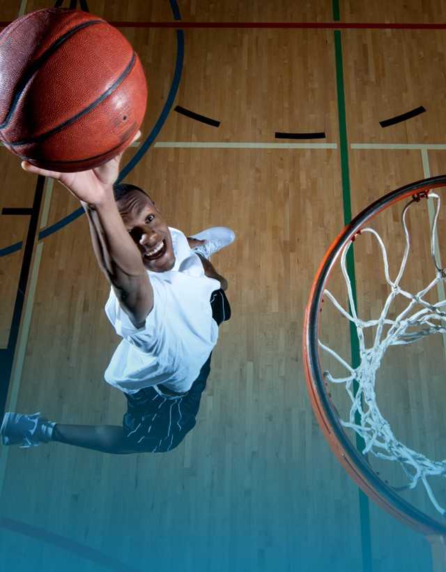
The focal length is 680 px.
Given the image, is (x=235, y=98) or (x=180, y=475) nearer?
(x=180, y=475)

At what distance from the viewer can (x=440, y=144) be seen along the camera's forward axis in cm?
398

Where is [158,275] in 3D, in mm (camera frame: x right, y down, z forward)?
(-318, -53, 3350)

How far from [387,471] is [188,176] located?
6.41ft

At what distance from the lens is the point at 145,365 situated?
3314 mm

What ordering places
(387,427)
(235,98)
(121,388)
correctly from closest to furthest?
(387,427) < (121,388) < (235,98)

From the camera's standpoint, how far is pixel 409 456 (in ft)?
8.93

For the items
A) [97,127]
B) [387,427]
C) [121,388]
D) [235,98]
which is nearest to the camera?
[97,127]

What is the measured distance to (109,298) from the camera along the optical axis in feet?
11.7

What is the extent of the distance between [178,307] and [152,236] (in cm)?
43

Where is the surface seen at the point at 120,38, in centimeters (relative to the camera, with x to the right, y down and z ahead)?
(-31, -75, 206)

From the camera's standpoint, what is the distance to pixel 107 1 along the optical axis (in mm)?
4691

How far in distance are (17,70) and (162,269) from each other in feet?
5.28

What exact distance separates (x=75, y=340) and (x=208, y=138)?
4.77ft

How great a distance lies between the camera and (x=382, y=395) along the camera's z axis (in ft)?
11.0

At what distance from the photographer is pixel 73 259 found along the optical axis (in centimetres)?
373

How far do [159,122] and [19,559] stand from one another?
8.32 ft

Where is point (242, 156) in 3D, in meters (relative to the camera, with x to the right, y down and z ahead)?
(0.12, -0.76, 4.00)

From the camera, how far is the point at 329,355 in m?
3.42

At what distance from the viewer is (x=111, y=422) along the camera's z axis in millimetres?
3338

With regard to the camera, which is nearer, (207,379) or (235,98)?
(207,379)

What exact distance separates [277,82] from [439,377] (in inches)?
82.1

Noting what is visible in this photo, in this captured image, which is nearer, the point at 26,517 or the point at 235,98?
the point at 26,517
